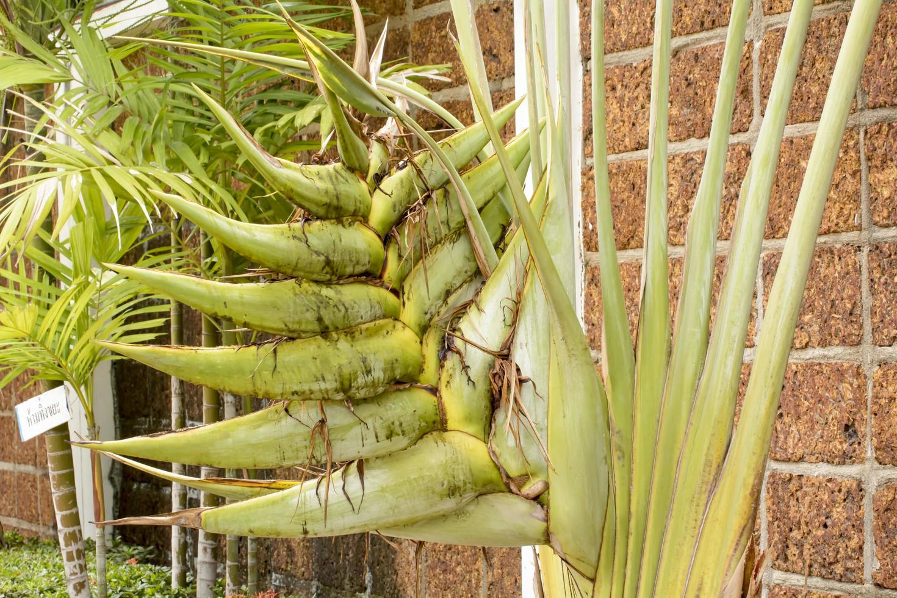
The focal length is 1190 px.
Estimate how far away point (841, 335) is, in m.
1.325
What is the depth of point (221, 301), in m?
0.911
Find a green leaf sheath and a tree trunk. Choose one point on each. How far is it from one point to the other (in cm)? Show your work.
Green leaf sheath: pixel (381, 494), depth ≈ 92.4 cm
Tree trunk: pixel (177, 468), depth ≈ 230.5 cm
Gap in the image plane ≈ 50.2 cm
Depth gap = 230.5 - 92.4 = 138.1 cm
Straight-line distance = sqrt(gap in the image plane^2 + depth gap^2) = sqrt(50.2^2 + 138.1^2) = 146.9 cm
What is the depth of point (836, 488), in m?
1.329
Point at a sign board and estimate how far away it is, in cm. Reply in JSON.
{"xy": [42, 412], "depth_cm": 187.7}
